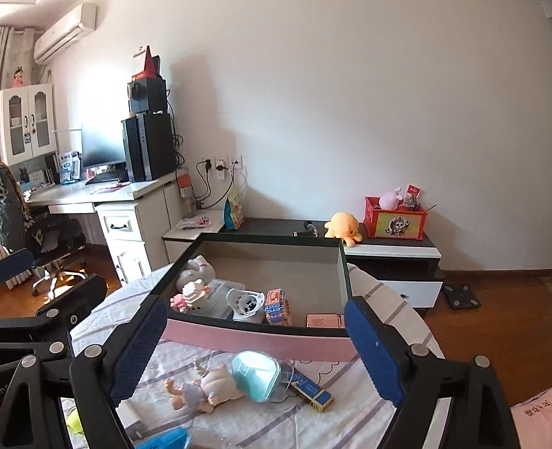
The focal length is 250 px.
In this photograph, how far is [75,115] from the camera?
1491 mm

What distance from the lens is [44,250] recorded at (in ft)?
3.865

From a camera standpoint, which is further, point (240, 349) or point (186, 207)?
point (186, 207)

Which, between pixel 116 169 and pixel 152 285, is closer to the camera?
pixel 152 285

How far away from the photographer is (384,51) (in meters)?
1.093

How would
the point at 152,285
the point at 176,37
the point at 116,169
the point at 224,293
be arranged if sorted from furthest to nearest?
the point at 116,169
the point at 176,37
the point at 152,285
the point at 224,293

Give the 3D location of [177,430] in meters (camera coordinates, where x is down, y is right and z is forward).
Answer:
(0.204, -0.092, 0.173)

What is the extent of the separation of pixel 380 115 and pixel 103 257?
2.390 metres

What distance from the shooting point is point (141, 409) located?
0.647 ft

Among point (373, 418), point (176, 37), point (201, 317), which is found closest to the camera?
point (373, 418)

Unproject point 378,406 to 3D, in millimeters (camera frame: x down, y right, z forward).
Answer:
(196, 118, 207)

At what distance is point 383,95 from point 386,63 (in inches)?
8.02

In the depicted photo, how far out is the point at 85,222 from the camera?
6.247 ft

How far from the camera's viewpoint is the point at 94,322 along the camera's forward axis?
312 mm

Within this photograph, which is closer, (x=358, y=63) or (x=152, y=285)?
(x=152, y=285)

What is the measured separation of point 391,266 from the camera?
1.188 m

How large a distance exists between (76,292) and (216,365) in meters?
0.226

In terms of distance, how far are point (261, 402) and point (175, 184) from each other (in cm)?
138.4

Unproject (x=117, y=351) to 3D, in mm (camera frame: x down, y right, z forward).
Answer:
(42, -52, 64)

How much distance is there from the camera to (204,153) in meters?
1.476

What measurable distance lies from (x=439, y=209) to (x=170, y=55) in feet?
6.480

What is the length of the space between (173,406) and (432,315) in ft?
4.884

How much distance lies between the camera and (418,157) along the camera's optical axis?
128.3 cm
